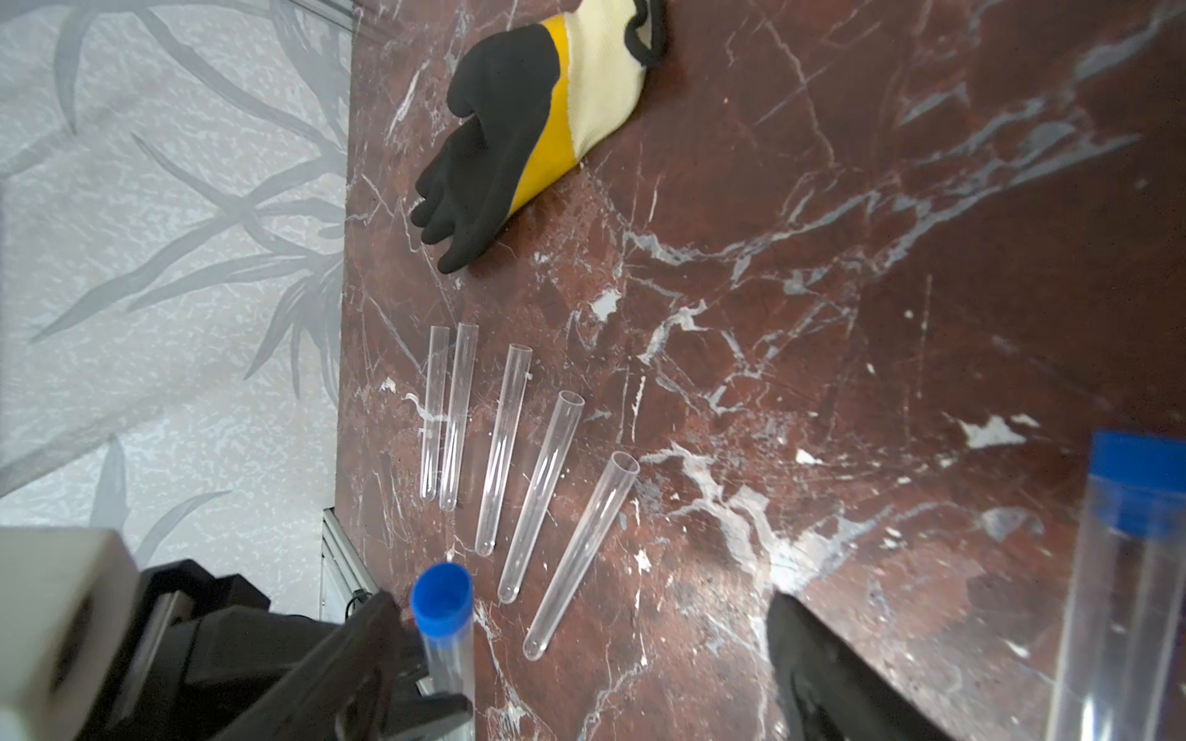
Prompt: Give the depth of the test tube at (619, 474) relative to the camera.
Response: The camera is 9 in from the test tube at (619, 474).

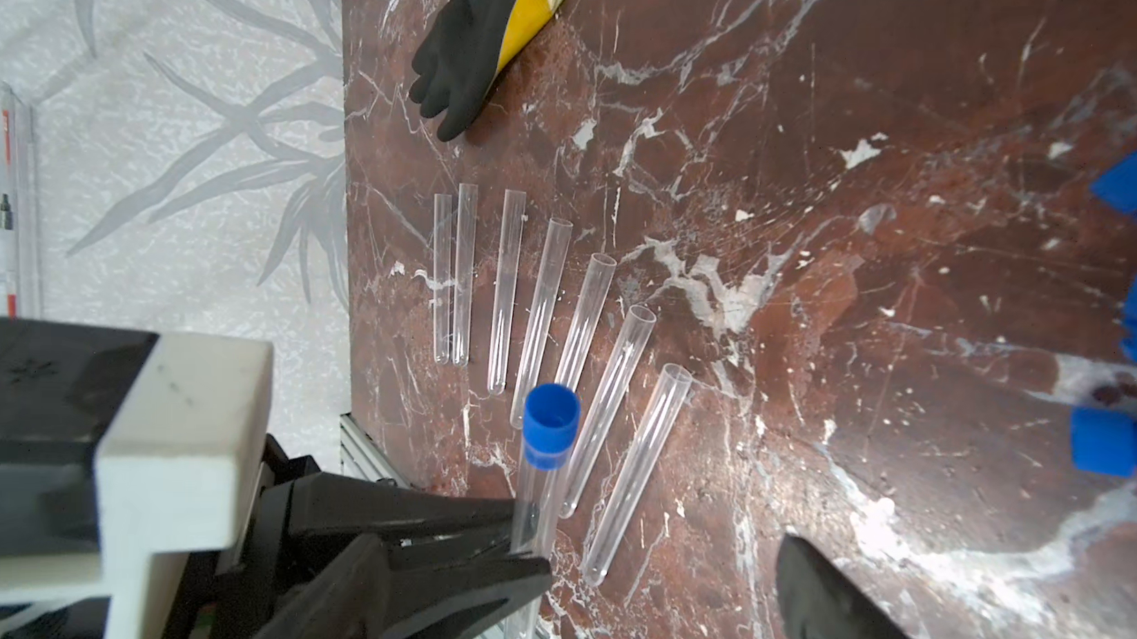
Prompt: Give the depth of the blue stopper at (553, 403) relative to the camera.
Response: The camera is 5 in from the blue stopper at (553, 403).

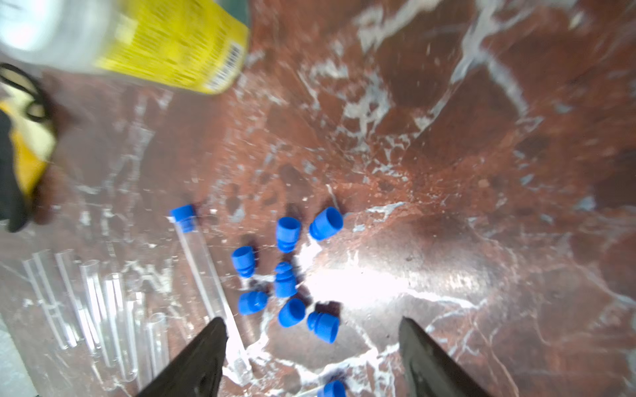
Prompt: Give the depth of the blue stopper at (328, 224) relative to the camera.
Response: The camera is 5 in from the blue stopper at (328, 224).

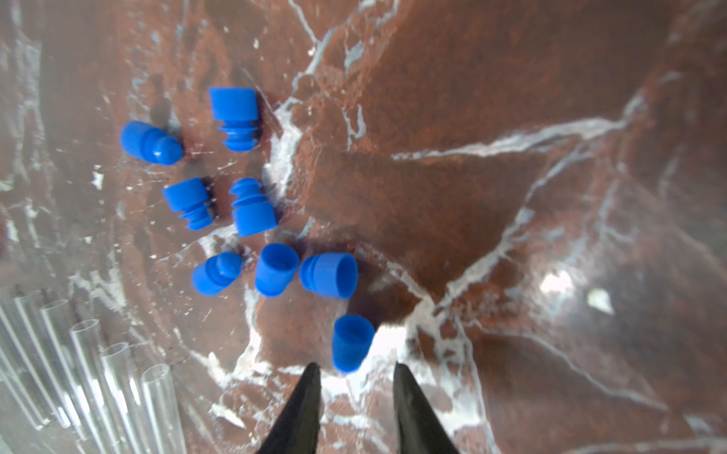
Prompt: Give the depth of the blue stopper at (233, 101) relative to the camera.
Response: The camera is 4 in from the blue stopper at (233, 101).

